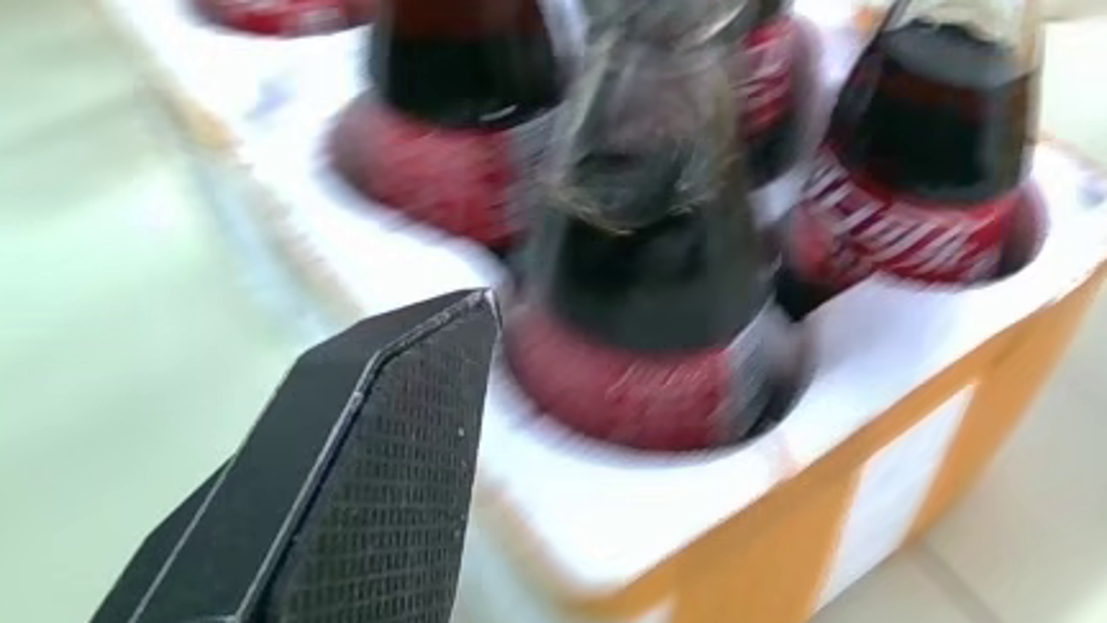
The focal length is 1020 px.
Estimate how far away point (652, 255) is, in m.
0.17
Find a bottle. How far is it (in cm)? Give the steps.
Location: (921, 165)
Edge pixels: (863, 52), (1033, 117)
Apparent span = sqrt((1033 - 863)^2 + (117 - 52)^2) = 182 px
Real span: about 3.8 cm
Distance = focal length * real span / apparent span = 1020 * 3.8 / 182 = 21.3 cm
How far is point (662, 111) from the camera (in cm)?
16.4
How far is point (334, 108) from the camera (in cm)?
24.2
